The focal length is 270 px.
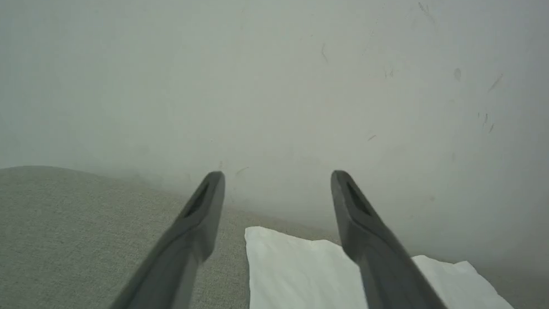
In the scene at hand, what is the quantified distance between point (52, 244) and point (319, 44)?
15.13 inches

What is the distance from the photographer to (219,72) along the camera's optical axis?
415mm

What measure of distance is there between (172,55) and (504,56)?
48.7cm

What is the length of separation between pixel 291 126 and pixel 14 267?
1.159 ft

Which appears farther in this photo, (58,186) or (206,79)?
(206,79)

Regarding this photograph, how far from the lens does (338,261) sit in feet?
0.96

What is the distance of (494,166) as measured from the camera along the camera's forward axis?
436 mm

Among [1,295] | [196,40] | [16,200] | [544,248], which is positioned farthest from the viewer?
[544,248]

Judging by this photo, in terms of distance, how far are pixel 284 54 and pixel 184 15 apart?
0.501ft

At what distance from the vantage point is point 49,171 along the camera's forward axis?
36.8cm

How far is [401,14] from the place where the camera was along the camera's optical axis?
35.3 cm

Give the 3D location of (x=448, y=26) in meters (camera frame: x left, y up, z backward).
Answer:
(-0.241, 0.176, -0.353)

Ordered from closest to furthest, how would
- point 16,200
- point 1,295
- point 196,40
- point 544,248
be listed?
1. point 1,295
2. point 16,200
3. point 196,40
4. point 544,248

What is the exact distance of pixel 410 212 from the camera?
1.610 feet

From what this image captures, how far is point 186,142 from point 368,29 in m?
0.34

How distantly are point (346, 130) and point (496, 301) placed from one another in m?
0.28

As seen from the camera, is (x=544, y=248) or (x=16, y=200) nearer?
(x=16, y=200)

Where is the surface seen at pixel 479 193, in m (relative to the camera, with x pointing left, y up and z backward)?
(-0.359, -0.069, -0.461)

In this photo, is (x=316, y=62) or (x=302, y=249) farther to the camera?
(x=316, y=62)

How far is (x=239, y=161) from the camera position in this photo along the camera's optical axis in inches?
18.94

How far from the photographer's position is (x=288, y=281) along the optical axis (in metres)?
0.26

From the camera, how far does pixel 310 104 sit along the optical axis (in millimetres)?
423

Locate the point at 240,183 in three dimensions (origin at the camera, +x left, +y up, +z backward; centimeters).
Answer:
(6.1, -5.3, -50.1)
